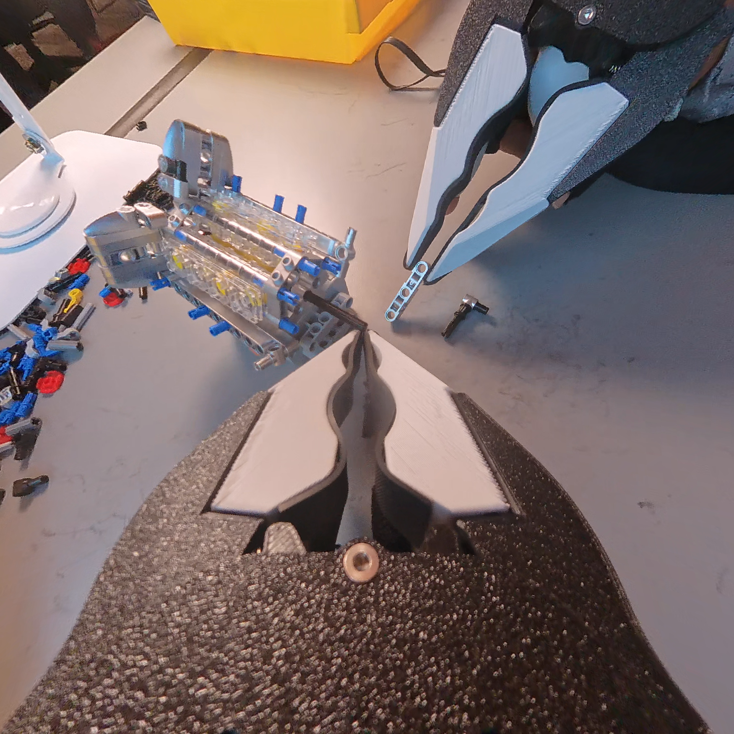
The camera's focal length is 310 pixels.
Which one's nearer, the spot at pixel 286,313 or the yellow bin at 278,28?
The spot at pixel 286,313.
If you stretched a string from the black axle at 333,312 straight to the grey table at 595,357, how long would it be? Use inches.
5.7 inches.
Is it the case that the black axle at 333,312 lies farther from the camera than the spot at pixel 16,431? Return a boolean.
False
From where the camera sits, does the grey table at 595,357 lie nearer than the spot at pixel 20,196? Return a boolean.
True
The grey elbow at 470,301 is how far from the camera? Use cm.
18.4 centimetres.
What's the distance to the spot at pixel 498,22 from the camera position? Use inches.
5.1 inches.
